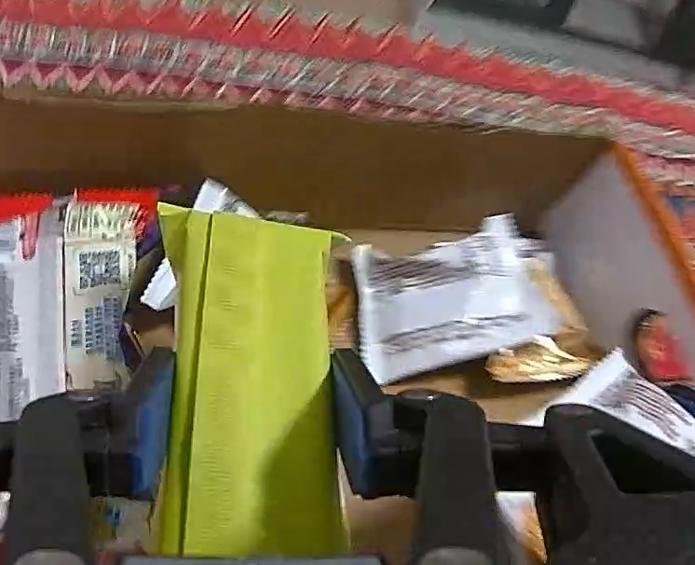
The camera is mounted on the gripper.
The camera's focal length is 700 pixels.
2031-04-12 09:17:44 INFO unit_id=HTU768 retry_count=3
**From the camera, how far is pixel (x=483, y=6)?**
192.4 cm.

**Tell me whether pixel (x=122, y=268) is closer to the camera than pixel (x=505, y=32). (yes/no)**
Yes.

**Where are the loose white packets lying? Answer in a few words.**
Inside an open box

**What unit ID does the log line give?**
The unit ID in the log line is HTU768.

**depth of pixel (x=238, y=281)**
14.1 cm.

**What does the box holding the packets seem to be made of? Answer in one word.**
Cardboard

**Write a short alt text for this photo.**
A gripper holds a lime-green packet above an open box of wrapped snacks.

**Depth of the long lime-green foil snack packet at (x=252, y=376) from the viewer?**
12.8 cm.

